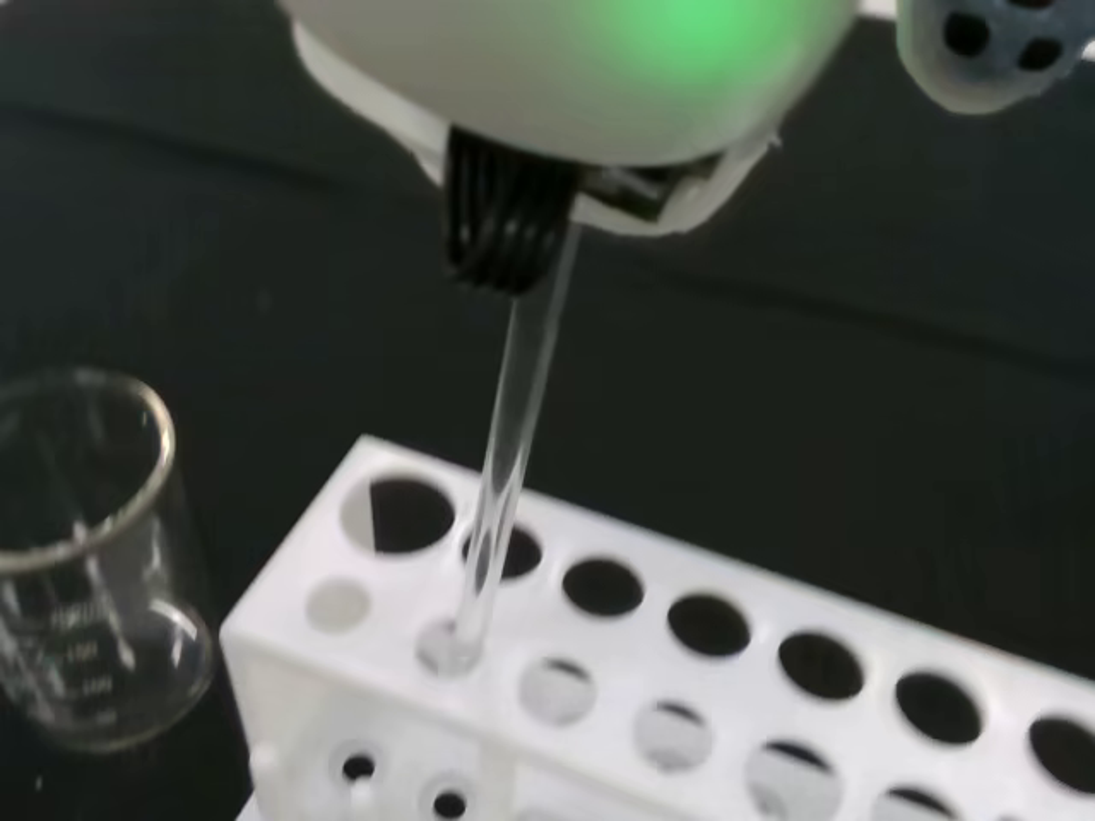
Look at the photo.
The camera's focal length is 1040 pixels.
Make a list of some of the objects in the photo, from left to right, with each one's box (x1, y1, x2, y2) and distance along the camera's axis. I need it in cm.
glass beaker: [0, 369, 216, 753], 28.9 cm
white test tube rack: [222, 438, 1095, 821], 25.2 cm

